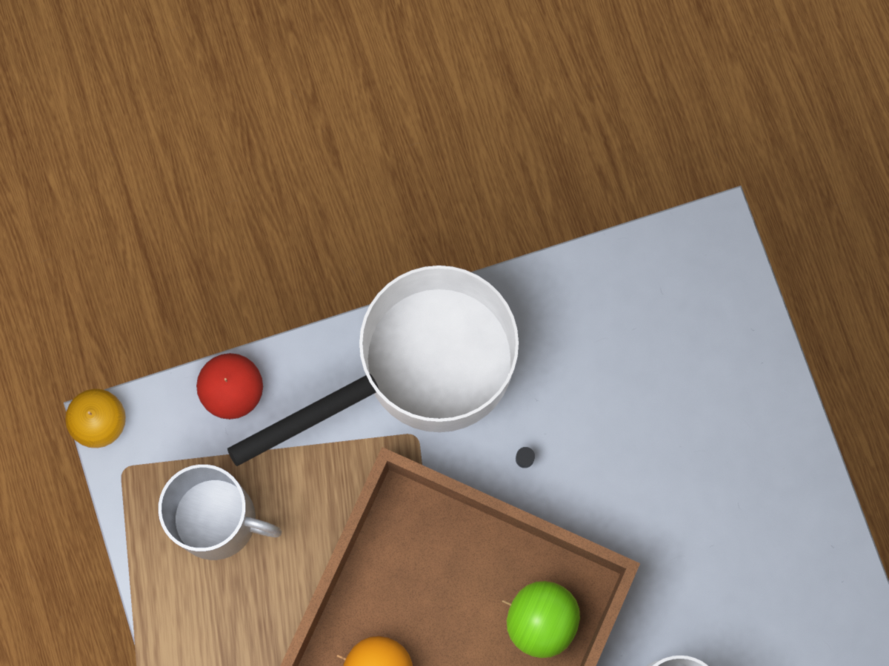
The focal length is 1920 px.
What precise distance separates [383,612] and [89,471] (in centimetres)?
36.0

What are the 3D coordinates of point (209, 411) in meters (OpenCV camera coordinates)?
(-0.256, 0.085, 2.092)

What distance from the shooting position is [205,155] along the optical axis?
2988 millimetres

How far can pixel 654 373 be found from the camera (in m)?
2.14

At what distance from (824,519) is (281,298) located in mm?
1098

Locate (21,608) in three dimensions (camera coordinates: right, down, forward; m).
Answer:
(-0.628, 0.410, 2.848)

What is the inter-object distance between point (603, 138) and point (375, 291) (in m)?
0.43

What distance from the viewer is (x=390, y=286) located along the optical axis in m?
2.07

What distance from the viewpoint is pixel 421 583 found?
2.09 metres

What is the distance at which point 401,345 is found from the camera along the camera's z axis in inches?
84.36

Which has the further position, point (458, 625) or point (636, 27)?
point (636, 27)

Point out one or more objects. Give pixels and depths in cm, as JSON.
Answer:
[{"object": "cap", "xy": [524, 457], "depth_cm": 209.9}]

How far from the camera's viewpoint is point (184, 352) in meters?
2.93

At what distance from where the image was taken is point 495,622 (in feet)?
6.83

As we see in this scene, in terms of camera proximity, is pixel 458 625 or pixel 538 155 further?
pixel 538 155

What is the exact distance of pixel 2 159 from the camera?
2987 mm
